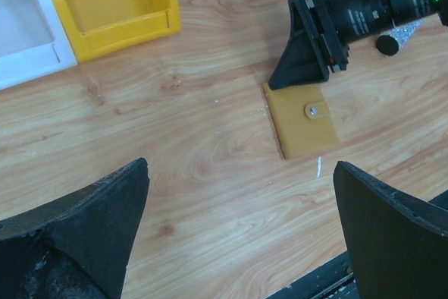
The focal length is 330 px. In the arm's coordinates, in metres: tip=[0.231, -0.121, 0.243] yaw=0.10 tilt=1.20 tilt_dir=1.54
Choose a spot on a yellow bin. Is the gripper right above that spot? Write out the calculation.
Yellow bin: at (116, 3)
Spot straight below the gripper: (175, 201)
Error right in the picture ≈ -0.087 m
Error up in the picture ≈ 0.231 m
Picture right, in the arm's axes = (cos(yaw), sin(yaw)) = (cos(0.10), sin(0.10)) = (0.995, 0.100)
Picture up, in the arm's axes = (-sin(yaw), cos(yaw)) = (-0.100, 0.995)
Move = error right * picture right + error up * picture up = -0.087 * (0.995, 0.100) + 0.231 * (-0.100, 0.995) = (-0.110, 0.221) m
Goal = tip + move = (0.231, -0.121) + (-0.110, 0.221) = (0.121, 0.100) m
Distance to move = sqrt((-0.110)^2 + 0.221^2) = 0.247 m
Lined up (within 0.02 m)? 0.247 >= 0.02, so no
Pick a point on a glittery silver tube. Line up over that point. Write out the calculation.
Glittery silver tube: at (393, 38)
Spot straight below the gripper: (175, 201)
Error right in the picture ≈ 0.305 m
Error up in the picture ≈ 0.249 m
Picture right, in the arm's axes = (cos(yaw), sin(yaw)) = (cos(0.10), sin(0.10)) = (0.995, 0.100)
Picture up, in the arm's axes = (-sin(yaw), cos(yaw)) = (-0.100, 0.995)
Move = error right * picture right + error up * picture up = 0.305 * (0.995, 0.100) + 0.249 * (-0.100, 0.995) = (0.279, 0.278) m
Goal = tip + move = (0.231, -0.121) + (0.279, 0.278) = (0.510, 0.157) m
Distance to move = sqrt(0.279^2 + 0.278^2) = 0.394 m
Lined up before moving (within 0.02 m)? 0.394 >= 0.02, so no
